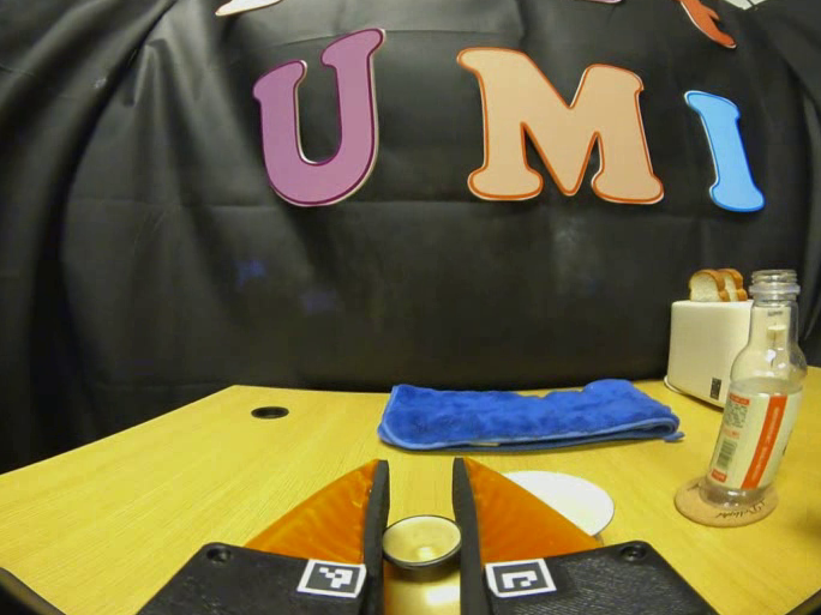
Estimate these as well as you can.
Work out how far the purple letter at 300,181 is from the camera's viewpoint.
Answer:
22.7 inches, roughly.
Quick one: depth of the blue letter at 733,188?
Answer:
21.4 inches, roughly.
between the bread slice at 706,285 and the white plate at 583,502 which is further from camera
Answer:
The bread slice, by depth.
